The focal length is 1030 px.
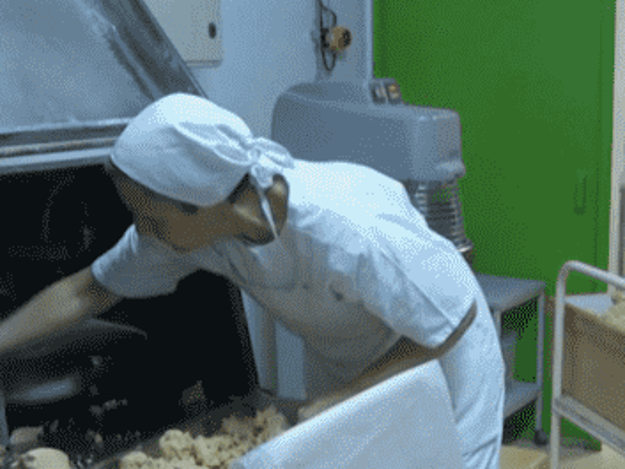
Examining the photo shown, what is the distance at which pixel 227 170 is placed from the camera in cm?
161

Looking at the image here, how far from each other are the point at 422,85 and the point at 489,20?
0.36m

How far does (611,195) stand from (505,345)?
2.15ft

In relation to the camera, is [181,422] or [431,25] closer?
[181,422]

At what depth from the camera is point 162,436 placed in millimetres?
1856

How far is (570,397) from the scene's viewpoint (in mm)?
2829

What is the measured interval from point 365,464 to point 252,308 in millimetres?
1911

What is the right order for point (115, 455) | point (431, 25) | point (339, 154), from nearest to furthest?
1. point (115, 455)
2. point (339, 154)
3. point (431, 25)

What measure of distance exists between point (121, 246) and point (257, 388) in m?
0.46

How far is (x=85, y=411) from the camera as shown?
2.01 metres

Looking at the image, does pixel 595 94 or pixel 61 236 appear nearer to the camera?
pixel 61 236

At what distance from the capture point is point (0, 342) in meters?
1.79

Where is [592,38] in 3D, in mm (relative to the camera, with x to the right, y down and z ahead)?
(962, -677, 3494)

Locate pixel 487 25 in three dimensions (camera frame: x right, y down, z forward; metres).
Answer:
(0.63, -0.75, 3.69)

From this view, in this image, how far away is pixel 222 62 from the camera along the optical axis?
3195 mm

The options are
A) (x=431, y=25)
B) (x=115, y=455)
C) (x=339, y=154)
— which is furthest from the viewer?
(x=431, y=25)

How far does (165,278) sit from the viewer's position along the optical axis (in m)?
1.90

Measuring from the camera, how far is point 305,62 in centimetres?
363

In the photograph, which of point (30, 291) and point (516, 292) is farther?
point (516, 292)

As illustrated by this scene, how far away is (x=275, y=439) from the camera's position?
122 centimetres

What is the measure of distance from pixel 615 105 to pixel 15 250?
2230 millimetres

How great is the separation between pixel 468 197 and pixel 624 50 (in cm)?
78

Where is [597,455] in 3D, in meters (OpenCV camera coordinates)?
(1.06, 0.82, 3.76)
